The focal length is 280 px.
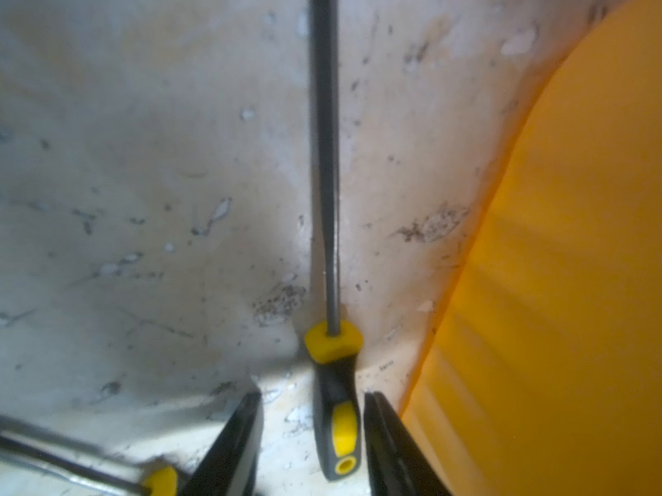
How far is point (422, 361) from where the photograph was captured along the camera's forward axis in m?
0.103

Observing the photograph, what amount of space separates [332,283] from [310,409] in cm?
4.8

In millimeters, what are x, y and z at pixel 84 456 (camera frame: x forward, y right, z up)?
(70, -66, -52)

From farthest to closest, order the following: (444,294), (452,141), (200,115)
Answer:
(444,294) > (452,141) > (200,115)

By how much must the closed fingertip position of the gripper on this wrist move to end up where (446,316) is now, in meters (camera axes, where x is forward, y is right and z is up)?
(0.001, 0.043, 0.029)

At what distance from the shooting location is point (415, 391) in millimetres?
109

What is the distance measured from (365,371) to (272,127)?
7.7 centimetres

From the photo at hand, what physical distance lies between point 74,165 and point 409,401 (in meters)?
0.123

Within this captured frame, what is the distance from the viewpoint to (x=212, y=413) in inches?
3.07

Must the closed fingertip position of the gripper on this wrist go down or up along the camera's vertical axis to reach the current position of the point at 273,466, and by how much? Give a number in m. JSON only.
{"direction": "down", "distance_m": 0.025}

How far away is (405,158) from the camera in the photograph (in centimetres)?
6.6

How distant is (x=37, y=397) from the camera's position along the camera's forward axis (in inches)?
2.36

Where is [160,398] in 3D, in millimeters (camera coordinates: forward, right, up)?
(70, -45, -37)

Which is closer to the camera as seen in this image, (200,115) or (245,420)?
(200,115)

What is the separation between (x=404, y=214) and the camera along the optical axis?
7.3 centimetres

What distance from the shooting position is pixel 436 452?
0.067 metres

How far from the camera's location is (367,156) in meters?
0.063

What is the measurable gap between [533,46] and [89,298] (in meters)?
0.110

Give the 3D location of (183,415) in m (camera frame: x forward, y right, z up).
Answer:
(0.075, -0.041, -0.044)

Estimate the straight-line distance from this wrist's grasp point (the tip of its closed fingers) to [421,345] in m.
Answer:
0.041

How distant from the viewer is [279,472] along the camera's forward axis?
4.09 inches

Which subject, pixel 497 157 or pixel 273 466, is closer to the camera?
pixel 497 157

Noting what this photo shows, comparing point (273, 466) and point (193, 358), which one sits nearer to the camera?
point (193, 358)

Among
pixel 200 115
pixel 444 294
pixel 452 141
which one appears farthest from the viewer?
pixel 444 294

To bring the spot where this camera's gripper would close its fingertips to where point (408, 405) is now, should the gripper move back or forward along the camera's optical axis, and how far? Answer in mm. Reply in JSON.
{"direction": "forward", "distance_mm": 18}

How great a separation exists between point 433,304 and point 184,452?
0.088m
